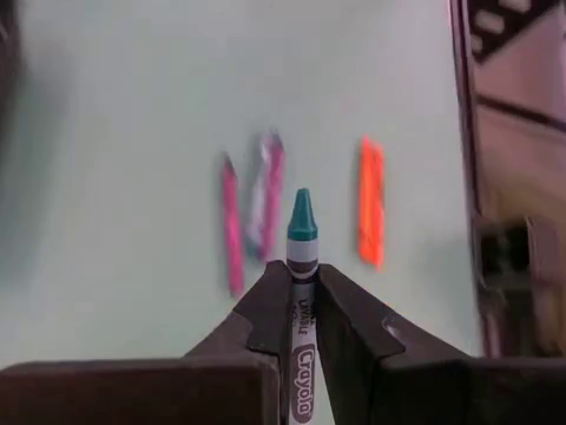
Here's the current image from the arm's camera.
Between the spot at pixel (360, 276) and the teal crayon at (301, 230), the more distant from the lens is the spot at pixel (360, 276).
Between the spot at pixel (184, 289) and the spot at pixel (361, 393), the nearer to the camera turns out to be the spot at pixel (361, 393).
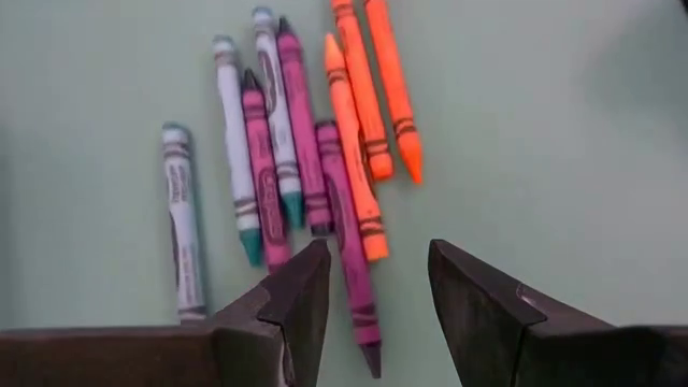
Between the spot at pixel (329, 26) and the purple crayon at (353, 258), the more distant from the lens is the spot at pixel (329, 26).
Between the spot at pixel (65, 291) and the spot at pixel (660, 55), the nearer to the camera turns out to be the spot at pixel (65, 291).
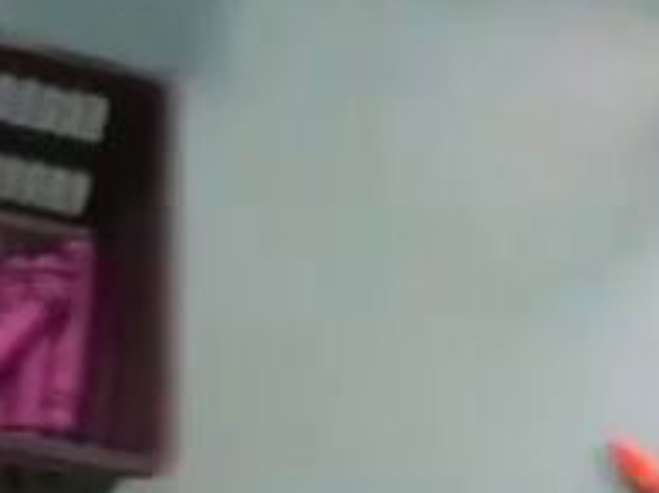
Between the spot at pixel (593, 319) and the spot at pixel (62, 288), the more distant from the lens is the spot at pixel (593, 319).
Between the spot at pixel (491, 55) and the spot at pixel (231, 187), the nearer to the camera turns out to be the spot at pixel (231, 187).
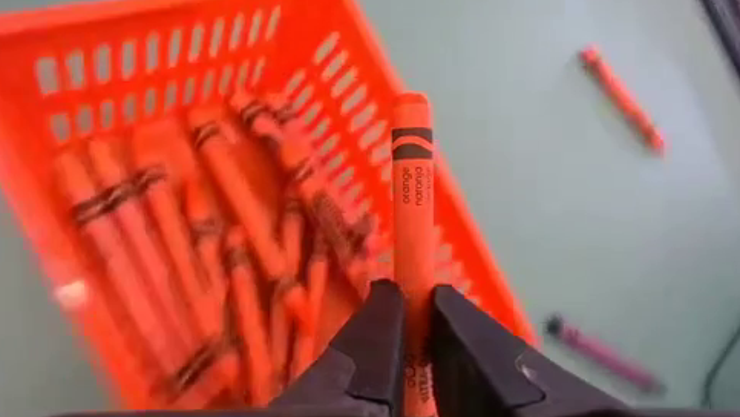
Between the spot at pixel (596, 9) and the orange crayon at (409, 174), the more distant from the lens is the spot at pixel (596, 9).
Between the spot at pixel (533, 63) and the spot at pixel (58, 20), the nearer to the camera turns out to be the spot at pixel (58, 20).
